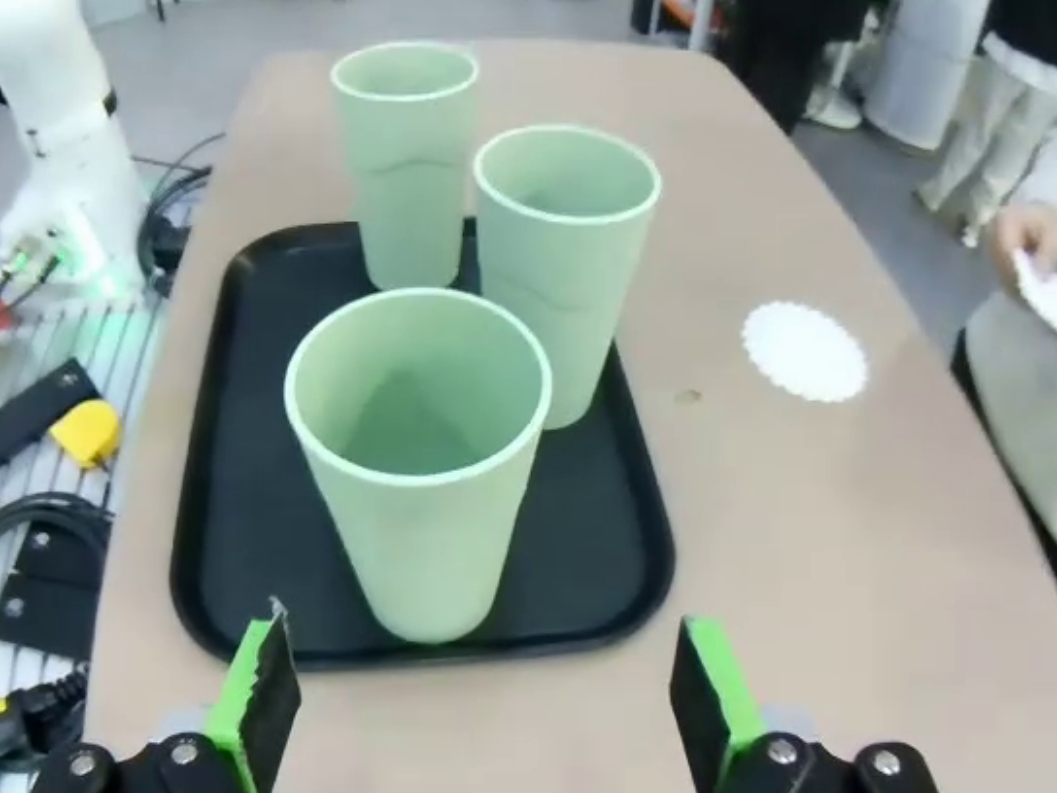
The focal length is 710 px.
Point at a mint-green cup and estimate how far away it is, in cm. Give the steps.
Pixel: (566, 191)
Edges: (478, 251), (625, 295)
Size in pixels = √((625 - 478)² + (295 - 251)²) = 153 px
Real size ≈ 7.4 cm
Distance from the camera = focal length · real size / size in pixels = 710 · 7.4 / 153 = 34.3 cm
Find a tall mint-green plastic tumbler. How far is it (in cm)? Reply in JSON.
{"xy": [422, 140], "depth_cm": 37.3}
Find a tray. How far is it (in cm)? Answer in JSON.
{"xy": [591, 560], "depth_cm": 36.4}
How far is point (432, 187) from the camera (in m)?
0.405
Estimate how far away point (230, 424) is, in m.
0.414
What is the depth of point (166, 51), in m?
2.824
